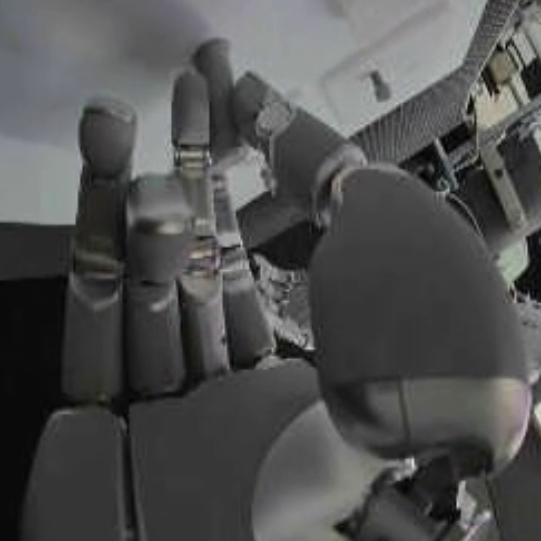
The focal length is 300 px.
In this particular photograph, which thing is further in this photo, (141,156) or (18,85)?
(141,156)

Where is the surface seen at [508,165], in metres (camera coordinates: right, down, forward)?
(1.104, -0.333, 1.083)

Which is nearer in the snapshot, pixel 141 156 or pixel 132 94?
pixel 132 94

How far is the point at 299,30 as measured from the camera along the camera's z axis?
142 millimetres

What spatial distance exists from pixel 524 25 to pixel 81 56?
5.268ft

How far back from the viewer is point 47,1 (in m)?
0.07

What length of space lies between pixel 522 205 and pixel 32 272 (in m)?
1.60

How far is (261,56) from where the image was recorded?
5.96 inches

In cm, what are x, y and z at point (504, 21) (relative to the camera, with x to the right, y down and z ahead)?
(26.5, -20.8, 22.0)

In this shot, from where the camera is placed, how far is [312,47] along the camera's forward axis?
6.35 inches

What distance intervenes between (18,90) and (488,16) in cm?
37.2

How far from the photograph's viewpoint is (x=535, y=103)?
0.93m

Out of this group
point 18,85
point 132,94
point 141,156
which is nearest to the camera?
point 18,85

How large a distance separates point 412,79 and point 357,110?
67 millimetres

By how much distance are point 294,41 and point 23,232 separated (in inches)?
10.00

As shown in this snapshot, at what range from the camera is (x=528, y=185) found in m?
1.05

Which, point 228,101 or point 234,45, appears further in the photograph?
point 234,45

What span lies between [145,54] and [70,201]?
13.4cm

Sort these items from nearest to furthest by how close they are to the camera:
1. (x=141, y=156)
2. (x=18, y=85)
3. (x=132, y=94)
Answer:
(x=18, y=85), (x=132, y=94), (x=141, y=156)

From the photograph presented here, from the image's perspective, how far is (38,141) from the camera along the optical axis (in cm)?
12.9

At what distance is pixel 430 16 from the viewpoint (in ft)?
0.52

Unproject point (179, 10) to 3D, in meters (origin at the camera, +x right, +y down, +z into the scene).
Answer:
(-0.040, -0.085, 0.102)

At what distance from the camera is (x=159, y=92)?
14.4cm
